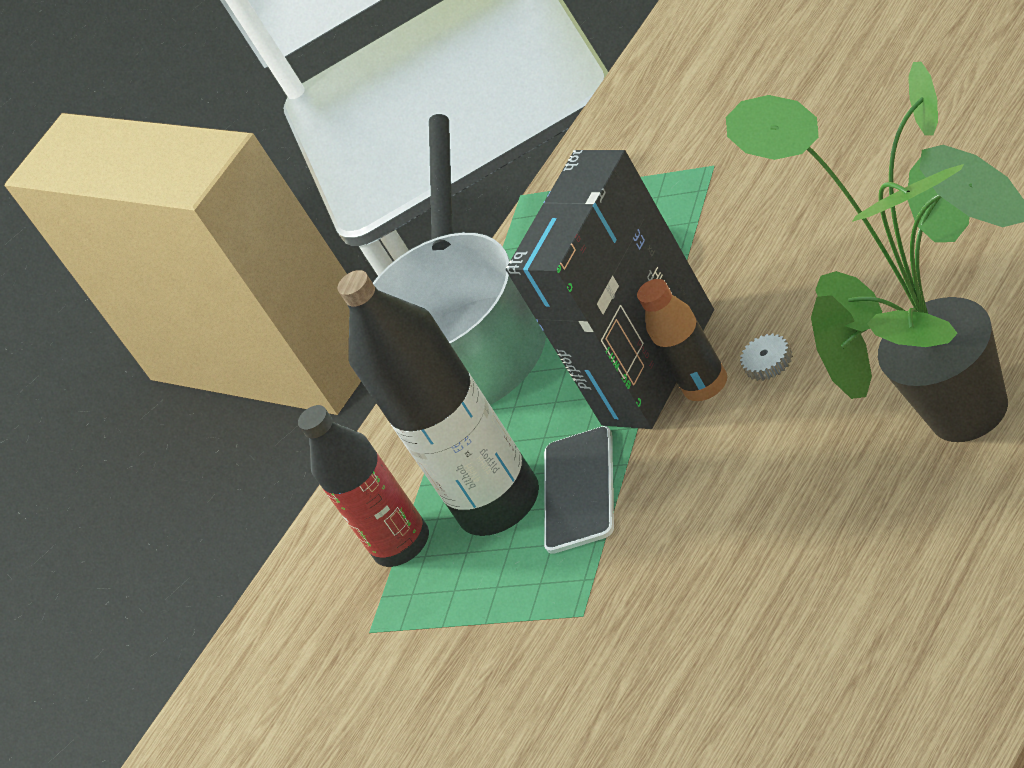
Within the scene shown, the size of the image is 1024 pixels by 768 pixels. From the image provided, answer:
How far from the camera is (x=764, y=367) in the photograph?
2827 mm

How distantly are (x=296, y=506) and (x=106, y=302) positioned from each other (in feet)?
1.660

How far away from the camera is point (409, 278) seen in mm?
3067

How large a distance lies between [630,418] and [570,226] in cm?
21.6

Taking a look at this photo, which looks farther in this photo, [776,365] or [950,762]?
[776,365]

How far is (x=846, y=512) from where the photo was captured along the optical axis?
2.670 meters

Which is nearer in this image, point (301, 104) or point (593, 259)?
point (593, 259)

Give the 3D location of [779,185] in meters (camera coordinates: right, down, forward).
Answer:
(0.272, -0.202, 3.022)

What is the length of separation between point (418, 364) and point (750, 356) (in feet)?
1.124

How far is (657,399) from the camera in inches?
112.56

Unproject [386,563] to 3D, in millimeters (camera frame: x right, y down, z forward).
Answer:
(-122, 174, 2881)

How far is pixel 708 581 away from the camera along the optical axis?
268.6 centimetres

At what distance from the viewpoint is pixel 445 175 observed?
3096 mm

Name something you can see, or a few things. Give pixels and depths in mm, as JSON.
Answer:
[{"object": "bottle", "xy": [363, 489], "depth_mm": 2812}]

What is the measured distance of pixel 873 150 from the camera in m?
2.996

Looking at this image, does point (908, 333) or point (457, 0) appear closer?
point (908, 333)

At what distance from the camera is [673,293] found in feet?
9.423

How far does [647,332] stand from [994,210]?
47.8 centimetres
